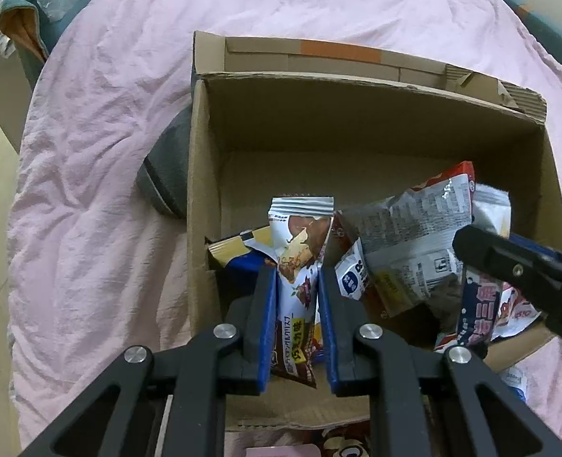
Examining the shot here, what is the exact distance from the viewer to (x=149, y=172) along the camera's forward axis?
0.819ft

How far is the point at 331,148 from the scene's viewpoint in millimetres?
236

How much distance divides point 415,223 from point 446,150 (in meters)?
0.11

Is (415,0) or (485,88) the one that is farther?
(415,0)

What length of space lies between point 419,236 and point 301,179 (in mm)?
106

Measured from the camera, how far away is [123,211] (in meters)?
0.25

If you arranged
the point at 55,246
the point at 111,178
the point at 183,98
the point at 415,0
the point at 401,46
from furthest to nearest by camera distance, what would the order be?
1. the point at 415,0
2. the point at 401,46
3. the point at 183,98
4. the point at 111,178
5. the point at 55,246

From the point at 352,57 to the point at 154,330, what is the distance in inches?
13.56

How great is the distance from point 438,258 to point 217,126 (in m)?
0.17

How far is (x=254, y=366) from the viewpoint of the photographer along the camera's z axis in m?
0.07

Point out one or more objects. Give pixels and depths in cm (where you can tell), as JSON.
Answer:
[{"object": "pink duvet", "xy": [112, 95], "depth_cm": 28.5}, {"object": "open cardboard box", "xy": [203, 161]}, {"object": "chocolate wafer packet", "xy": [298, 256], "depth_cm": 11.7}, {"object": "grey pillow", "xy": [164, 176], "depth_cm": 24.7}]

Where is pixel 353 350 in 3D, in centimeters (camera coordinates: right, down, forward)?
(2.0, 3.5, 7.6)

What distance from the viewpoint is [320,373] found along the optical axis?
17.9cm

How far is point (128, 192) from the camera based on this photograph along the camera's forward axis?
0.26 meters

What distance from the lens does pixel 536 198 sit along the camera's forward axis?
18.7 centimetres

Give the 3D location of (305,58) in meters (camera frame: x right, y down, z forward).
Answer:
(0.026, -0.188, 0.287)

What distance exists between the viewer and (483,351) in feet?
0.37

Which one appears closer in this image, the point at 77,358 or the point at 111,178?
the point at 77,358
